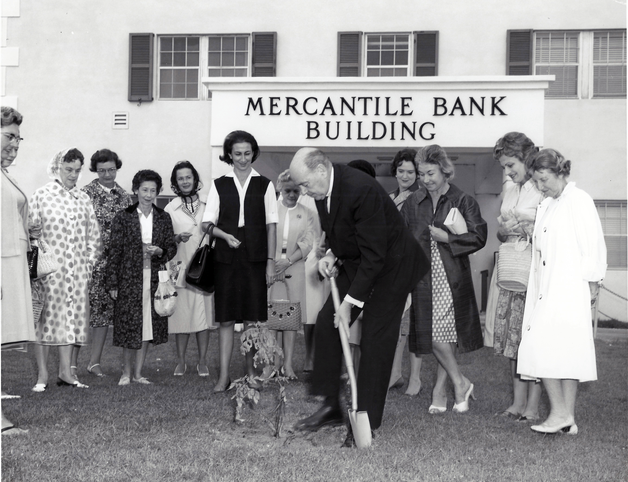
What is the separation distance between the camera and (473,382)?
17.2ft

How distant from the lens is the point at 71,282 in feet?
15.9

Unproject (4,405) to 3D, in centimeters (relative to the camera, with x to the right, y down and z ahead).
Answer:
(-178, 95, 403)

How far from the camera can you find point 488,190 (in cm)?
1048

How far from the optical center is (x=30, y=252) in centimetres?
426

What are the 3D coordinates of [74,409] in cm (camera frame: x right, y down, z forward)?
(-135, 95, 395)

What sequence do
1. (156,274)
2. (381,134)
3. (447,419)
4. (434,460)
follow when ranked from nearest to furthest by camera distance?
(434,460)
(447,419)
(156,274)
(381,134)

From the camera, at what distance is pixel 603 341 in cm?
796

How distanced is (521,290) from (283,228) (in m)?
2.16

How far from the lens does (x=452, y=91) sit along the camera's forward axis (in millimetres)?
8836

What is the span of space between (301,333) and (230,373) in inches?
130

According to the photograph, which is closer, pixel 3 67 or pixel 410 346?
pixel 410 346

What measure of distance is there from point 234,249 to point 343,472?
2.16 meters

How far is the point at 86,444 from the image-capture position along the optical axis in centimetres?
318

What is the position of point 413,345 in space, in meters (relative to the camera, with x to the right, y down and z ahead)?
(0.59, 0.62, 4.16)

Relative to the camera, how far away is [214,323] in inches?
250

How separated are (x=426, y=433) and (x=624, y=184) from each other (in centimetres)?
764

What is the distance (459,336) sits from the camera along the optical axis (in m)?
4.05

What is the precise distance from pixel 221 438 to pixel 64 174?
2.33 metres

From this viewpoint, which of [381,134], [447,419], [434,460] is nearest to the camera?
[434,460]

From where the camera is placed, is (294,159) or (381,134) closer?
(294,159)

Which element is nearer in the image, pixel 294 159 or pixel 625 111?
pixel 294 159

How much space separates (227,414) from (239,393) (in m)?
0.32
